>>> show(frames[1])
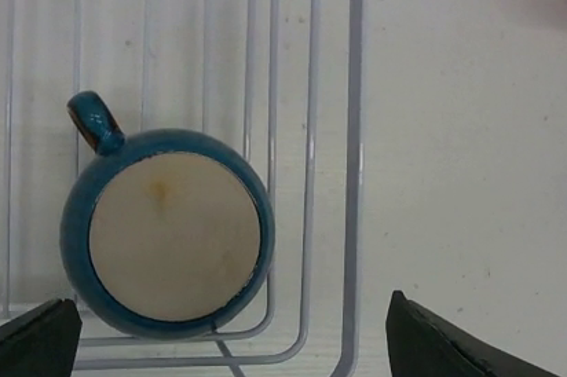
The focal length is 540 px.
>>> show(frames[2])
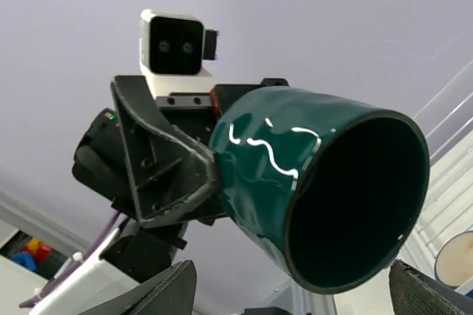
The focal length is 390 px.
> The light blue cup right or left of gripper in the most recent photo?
right
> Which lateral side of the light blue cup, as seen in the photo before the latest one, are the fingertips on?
right
